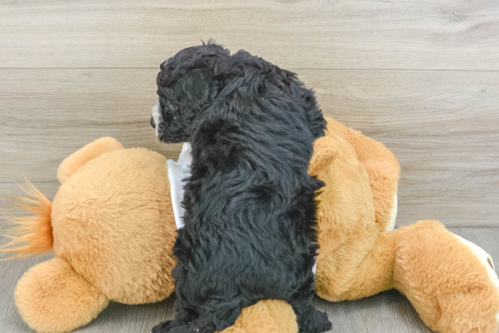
### Say the depth of point (8, 81). No need to be exact.
78 cm

### Estimate the real-world distance between the black puppy at (240, 190) and point (100, 204). No need to be exact.
16 cm

### In this picture, how far from the camera is point (347, 92)? No need to be exact.
78 cm

### Depth estimate for the black puppy at (240, 190), please. No need to be exact.
57 cm

### Not the pixel distance, the real one: how far is point (347, 92) from point (8, 81)? No need to be exact.
39 cm

### how much further back is point (389, 49) compared to point (100, 204)
No need to be exact.
12 cm

